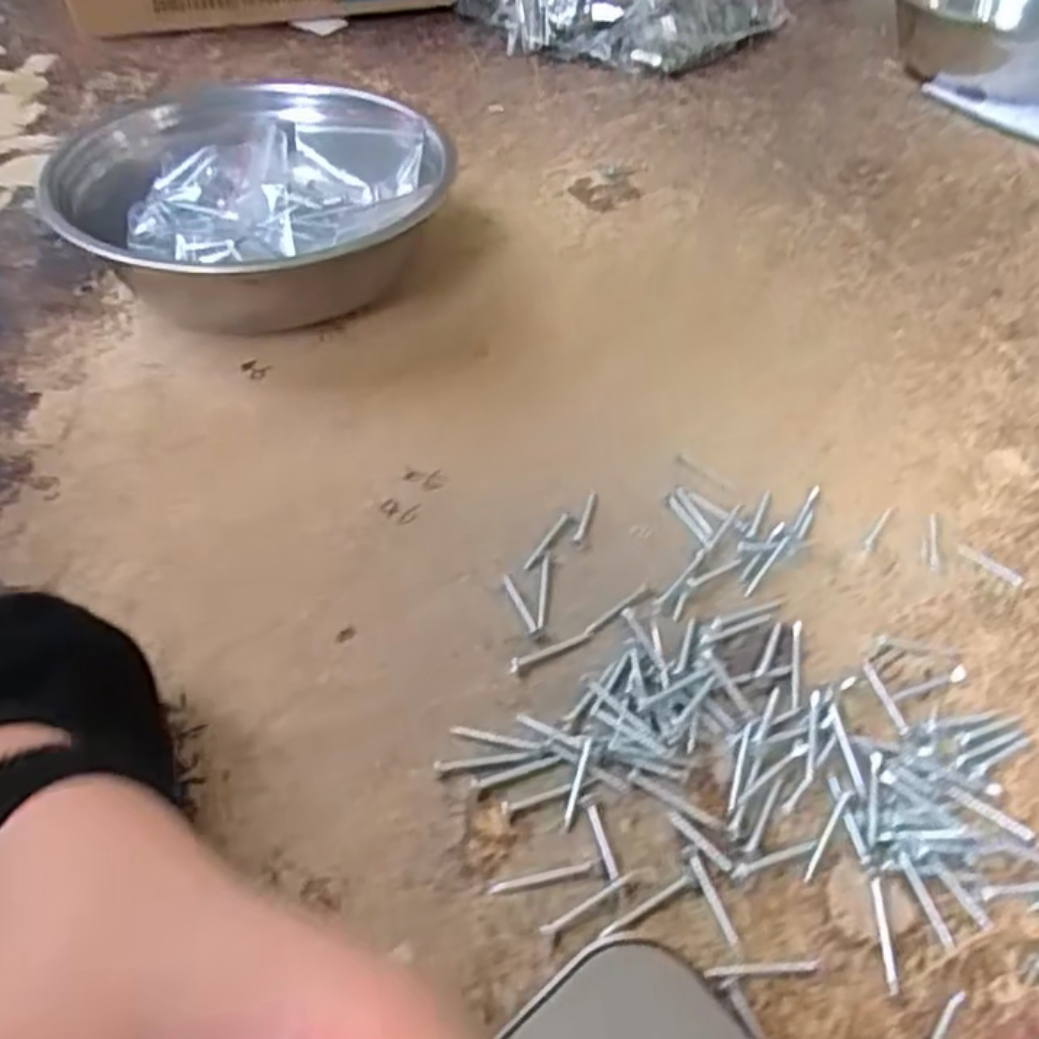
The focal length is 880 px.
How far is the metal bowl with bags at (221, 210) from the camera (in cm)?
47.9
